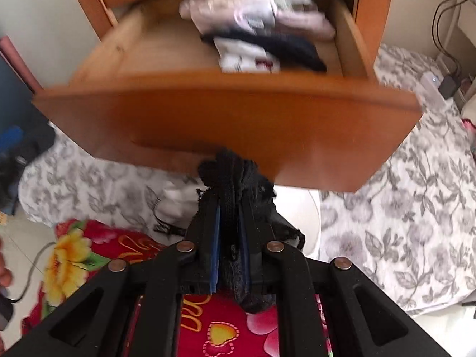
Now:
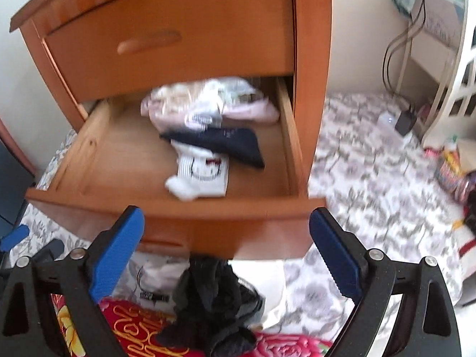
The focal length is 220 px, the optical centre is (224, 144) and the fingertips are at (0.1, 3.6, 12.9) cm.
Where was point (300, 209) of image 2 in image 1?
[390, 95]
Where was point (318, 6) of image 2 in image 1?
out of view
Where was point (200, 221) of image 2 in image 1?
[258, 94]
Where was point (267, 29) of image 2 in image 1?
out of view
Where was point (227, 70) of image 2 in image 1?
out of view
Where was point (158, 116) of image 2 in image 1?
[203, 12]
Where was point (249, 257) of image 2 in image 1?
[293, 182]
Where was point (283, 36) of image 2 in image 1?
out of view
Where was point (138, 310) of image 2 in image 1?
[150, 243]
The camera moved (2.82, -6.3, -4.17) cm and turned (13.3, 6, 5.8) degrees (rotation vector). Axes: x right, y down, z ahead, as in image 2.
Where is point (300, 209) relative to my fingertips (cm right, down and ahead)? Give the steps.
Match in image 1: (390, 95)
Lens distortion: too large to triangulate
Depth by eye ~ 15.8 cm
Right of the camera ~ 5.9 cm
Down from the camera ~ 5.0 cm
Offset = (right, down, depth) - fingertips = (5.9, 5.0, 15.8) - (0.1, 3.6, 12.9) = (5.8, 1.4, 2.9) cm
If I closed now, would that point be between the fingertips? no
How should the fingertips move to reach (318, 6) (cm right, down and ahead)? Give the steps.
Match in image 1: out of view, so can't triangulate
Depth by eye ~ 20.3 cm
Right of the camera ~ 11.0 cm
Down from the camera ~ -16.3 cm
Offset = (right, down, depth) - fingertips = (11.0, -16.3, 20.3) - (0.1, 3.6, 12.9) = (10.9, -19.9, 7.4) cm
If I closed now, would that point be between the fingertips? no
